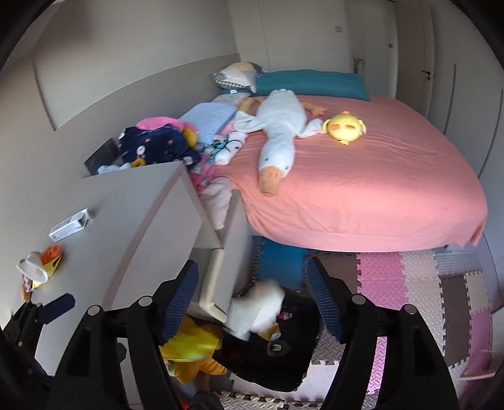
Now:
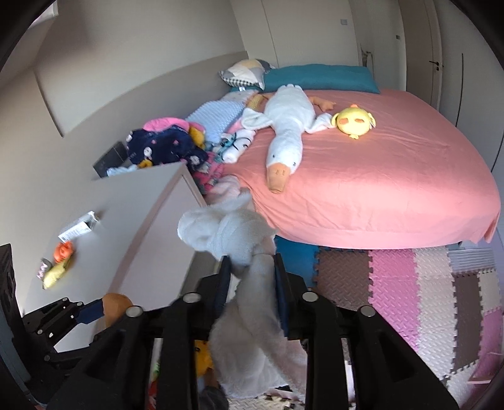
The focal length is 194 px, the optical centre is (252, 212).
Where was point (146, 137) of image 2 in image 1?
[138, 135]
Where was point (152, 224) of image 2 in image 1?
[151, 223]
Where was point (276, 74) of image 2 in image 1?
[268, 78]
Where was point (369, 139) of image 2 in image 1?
[359, 145]
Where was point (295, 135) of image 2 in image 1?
[287, 139]
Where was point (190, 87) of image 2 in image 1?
[183, 88]
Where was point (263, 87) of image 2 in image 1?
[255, 91]
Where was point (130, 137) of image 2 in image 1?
[123, 135]
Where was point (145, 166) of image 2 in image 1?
[138, 164]
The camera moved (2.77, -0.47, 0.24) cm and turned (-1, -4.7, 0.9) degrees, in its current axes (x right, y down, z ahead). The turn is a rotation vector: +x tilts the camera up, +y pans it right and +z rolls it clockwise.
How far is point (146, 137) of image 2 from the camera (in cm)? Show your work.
Match in image 1: (138, 135)
Lens distortion: too large to triangulate
Estimated depth: about 61.2 cm
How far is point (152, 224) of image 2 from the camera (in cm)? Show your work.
Match in image 1: (151, 223)
Lens distortion: too large to triangulate
Estimated depth: about 30.2 cm
